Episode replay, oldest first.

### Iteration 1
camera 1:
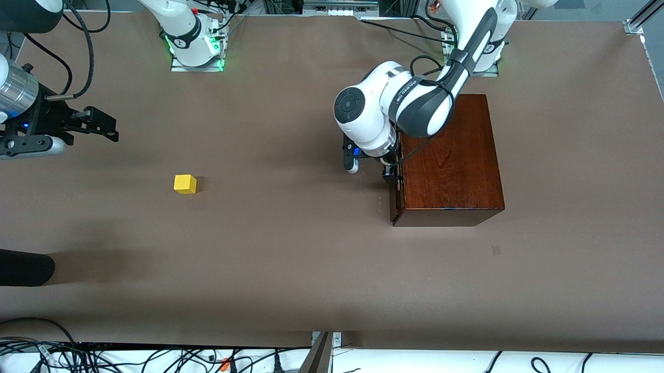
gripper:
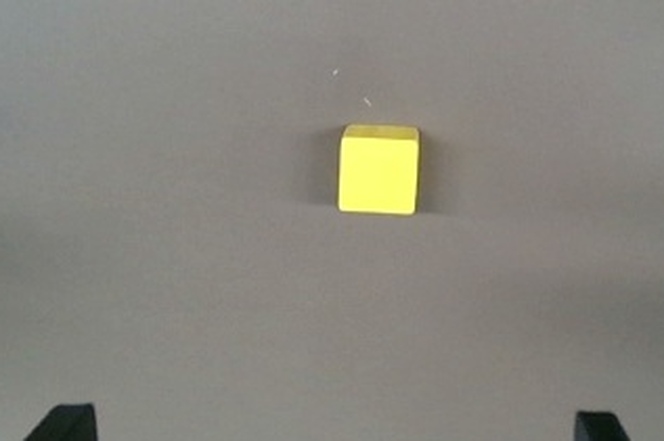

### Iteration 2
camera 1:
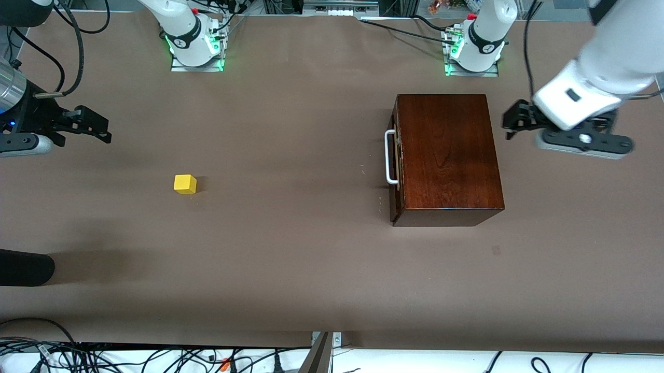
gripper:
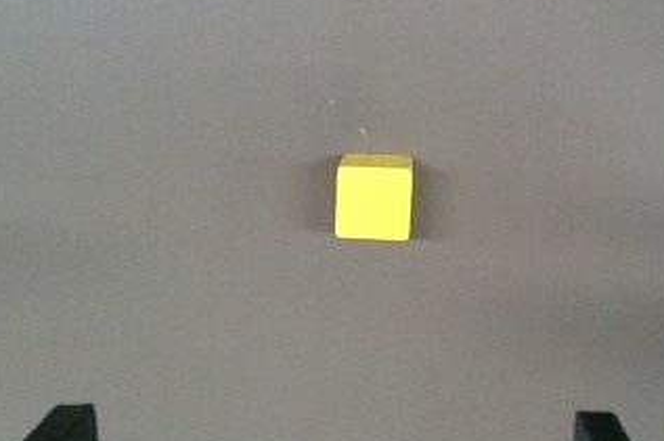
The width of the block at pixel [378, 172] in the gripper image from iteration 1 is 5 cm.
